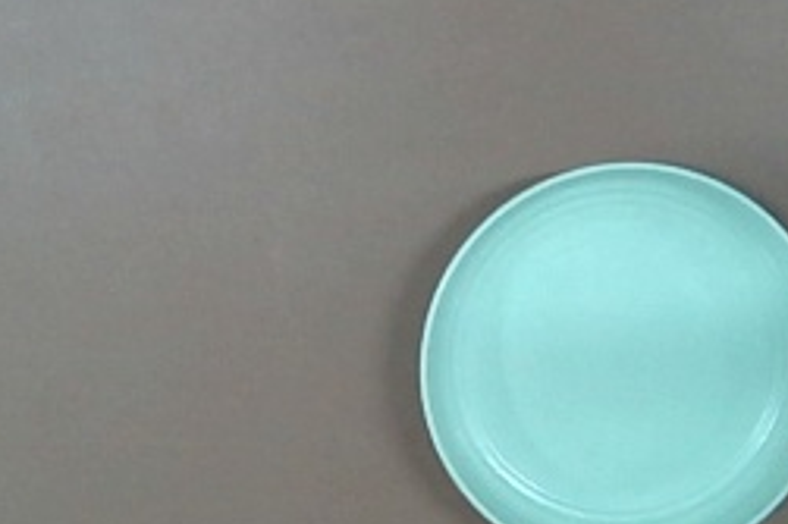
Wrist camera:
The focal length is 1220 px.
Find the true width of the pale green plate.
~198 millimeters
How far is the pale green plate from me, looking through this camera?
~603 millimeters
